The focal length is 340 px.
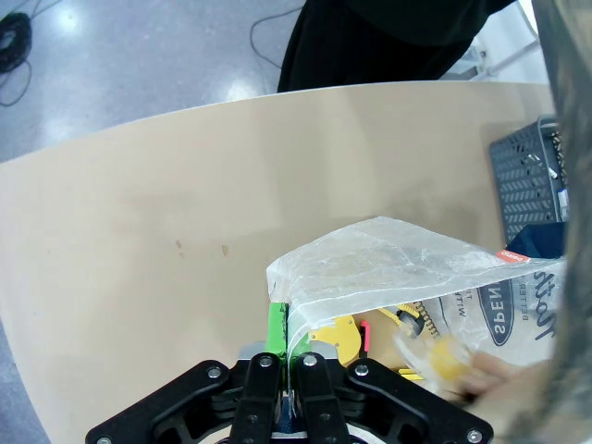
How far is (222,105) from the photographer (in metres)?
0.42

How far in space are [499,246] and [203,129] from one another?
0.49 metres

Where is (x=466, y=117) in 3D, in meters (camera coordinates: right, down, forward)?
(0.280, -0.179, 0.482)

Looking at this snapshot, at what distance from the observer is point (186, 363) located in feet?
1.30

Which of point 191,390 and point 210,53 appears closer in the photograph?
point 191,390

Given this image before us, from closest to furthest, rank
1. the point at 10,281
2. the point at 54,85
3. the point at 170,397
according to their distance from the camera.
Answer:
the point at 170,397 < the point at 10,281 < the point at 54,85

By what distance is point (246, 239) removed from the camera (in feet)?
1.37

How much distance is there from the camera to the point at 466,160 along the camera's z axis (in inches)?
18.83

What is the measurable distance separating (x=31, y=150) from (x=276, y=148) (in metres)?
1.48

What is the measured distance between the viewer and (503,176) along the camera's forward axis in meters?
0.44

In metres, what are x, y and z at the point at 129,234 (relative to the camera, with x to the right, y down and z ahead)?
(-0.211, 0.010, 0.392)

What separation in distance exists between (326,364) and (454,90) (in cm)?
52.5

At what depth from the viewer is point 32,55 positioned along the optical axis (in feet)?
3.96

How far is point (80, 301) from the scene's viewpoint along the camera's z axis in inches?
14.84

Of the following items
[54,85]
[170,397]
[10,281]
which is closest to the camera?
[170,397]

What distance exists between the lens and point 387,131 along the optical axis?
0.45 meters

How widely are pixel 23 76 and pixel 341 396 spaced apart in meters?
1.98

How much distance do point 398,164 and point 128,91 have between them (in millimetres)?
1325

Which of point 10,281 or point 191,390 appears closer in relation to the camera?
point 191,390

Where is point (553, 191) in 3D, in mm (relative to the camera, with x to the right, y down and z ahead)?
(337, -45, 347)

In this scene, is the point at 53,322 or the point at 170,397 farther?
the point at 53,322

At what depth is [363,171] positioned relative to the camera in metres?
0.45

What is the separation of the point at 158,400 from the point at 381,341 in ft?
1.21
